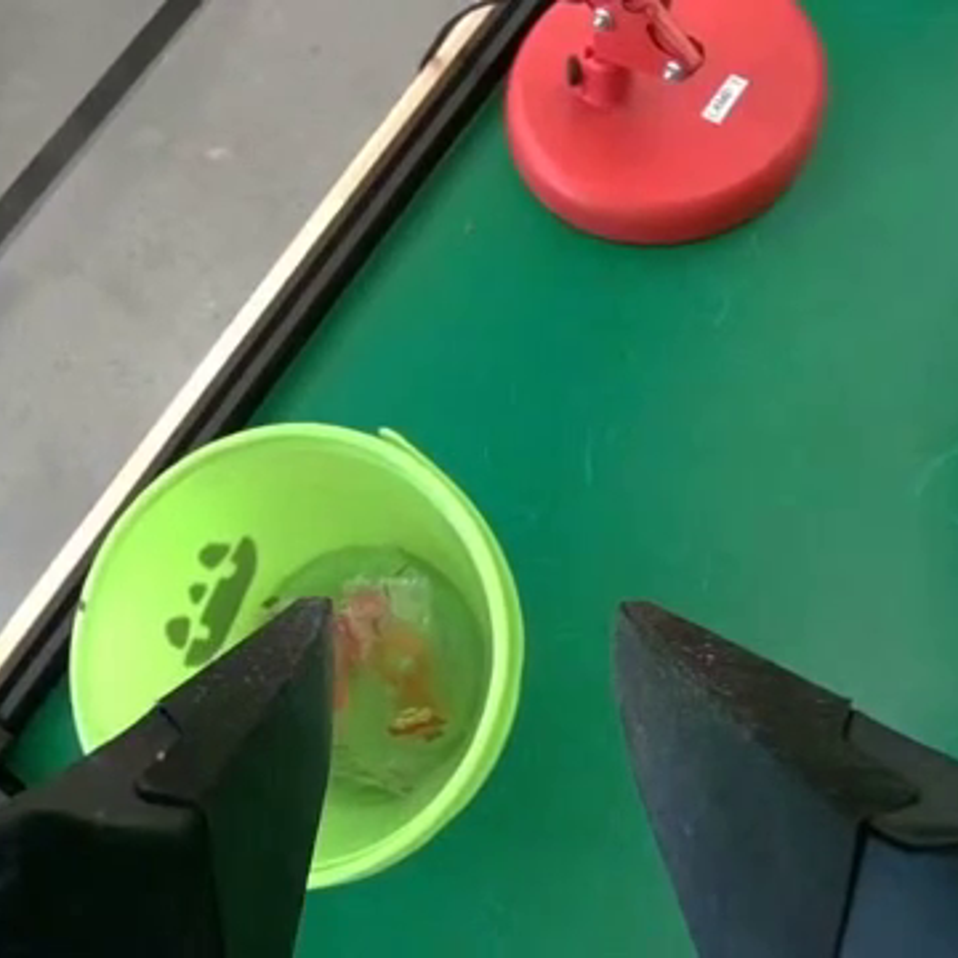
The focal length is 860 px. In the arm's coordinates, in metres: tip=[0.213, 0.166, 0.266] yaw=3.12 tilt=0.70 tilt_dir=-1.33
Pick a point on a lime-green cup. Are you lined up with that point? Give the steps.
Lime-green cup: at (288, 493)
Spot straight below the gripper: (561, 735)
Offset right in the image ≈ -0.098 m
Offset up in the image ≈ 0.089 m
Image right, in the arm's axes = (cos(yaw), sin(yaw)) = (cos(3.12), sin(3.12)) = (-1.000, 0.022)
Image up, in the arm's axes = (-sin(yaw), cos(yaw)) = (-0.022, -1.000)
Move = offset right · image right + offset up · image up = -0.098 · (-1.000, 0.022) + 0.089 · (-0.022, -1.000) = (0.096, -0.091) m
Target = tip + move = (0.213, 0.166) + (0.096, -0.091) = (0.309, 0.075) m
Distance to move = √(0.096² + (-0.091)²) = 0.132 m
Lined up (within 0.02 m)? 0.132 ≥ 0.02, so no
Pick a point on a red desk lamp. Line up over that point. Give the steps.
Red desk lamp: at (666, 110)
Spot straight below the gripper: (561, 735)
Offset right in the image ≈ 0.065 m
Offset up in the image ≈ 0.274 m
Image right, in the arm's axes = (cos(yaw), sin(yaw)) = (cos(3.12), sin(3.12)) = (-1.000, 0.022)
Image up, in the arm's axes = (-sin(yaw), cos(yaw)) = (-0.022, -1.000)
Move = offset right · image right + offset up · image up = 0.065 · (-1.000, 0.022) + 0.274 · (-0.022, -1.000) = (-0.071, -0.273) m
Target = tip + move = (0.213, 0.166) + (-0.071, -0.273) = (0.142, -0.107) m
Distance to move = √((-0.071)² + (-0.273)²) = 0.282 m
Already lined up (within 0.02 m)? 0.282 ≥ 0.02, so no
